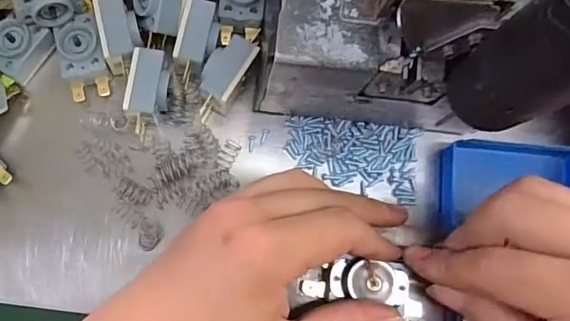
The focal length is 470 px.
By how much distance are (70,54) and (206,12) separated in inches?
3.19

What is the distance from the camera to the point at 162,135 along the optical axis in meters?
0.265

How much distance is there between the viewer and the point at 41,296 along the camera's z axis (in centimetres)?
23.9

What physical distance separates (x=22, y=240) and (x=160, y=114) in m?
0.108

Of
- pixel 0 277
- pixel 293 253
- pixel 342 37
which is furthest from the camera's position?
pixel 0 277

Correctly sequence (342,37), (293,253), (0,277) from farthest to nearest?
(0,277) → (342,37) → (293,253)

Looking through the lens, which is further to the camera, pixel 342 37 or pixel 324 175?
pixel 324 175

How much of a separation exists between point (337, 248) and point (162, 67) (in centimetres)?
13.7

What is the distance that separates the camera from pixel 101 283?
24.2 centimetres

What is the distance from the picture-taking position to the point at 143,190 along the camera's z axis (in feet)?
0.831

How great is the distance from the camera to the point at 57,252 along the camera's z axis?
0.804 ft

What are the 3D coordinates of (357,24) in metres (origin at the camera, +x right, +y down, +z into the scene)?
(0.029, -0.058, 0.212)

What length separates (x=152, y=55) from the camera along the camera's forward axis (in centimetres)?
25.1

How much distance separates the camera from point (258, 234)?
188 millimetres

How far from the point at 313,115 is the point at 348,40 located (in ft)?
0.250

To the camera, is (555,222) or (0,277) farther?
(0,277)

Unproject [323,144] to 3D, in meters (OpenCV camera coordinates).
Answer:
(0.021, -0.009, 0.279)

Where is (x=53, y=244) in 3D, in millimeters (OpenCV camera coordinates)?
(-132, 48, 246)

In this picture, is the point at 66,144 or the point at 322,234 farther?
the point at 66,144

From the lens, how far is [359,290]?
0.732ft

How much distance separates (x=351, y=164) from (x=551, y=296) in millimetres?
120

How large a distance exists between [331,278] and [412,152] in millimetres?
97

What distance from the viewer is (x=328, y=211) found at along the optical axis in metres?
0.204
